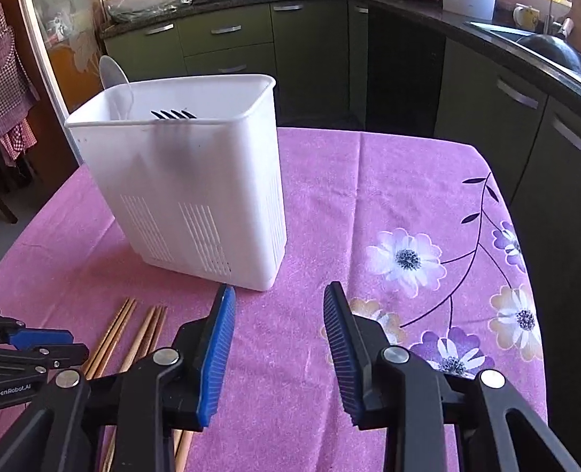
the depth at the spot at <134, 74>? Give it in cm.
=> approx. 145.1 centimetres
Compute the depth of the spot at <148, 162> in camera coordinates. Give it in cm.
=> approx. 18.3 centimetres
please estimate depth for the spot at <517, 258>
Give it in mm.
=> approx. 264 millimetres
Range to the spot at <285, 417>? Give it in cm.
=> approx. 19.8 centimetres
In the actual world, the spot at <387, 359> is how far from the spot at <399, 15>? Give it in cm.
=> approx. 121.2 centimetres
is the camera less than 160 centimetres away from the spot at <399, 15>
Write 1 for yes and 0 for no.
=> 1
